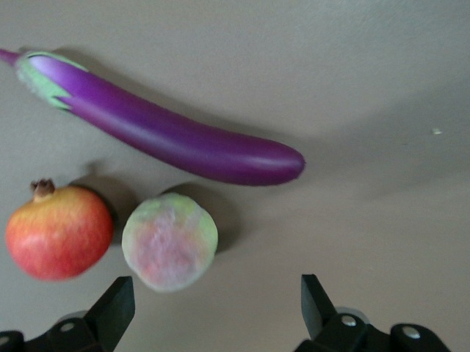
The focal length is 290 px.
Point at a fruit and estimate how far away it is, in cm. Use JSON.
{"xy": [59, 234], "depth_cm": 21.2}
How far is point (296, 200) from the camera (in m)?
0.251
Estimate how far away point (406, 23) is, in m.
0.197
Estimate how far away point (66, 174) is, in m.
0.262
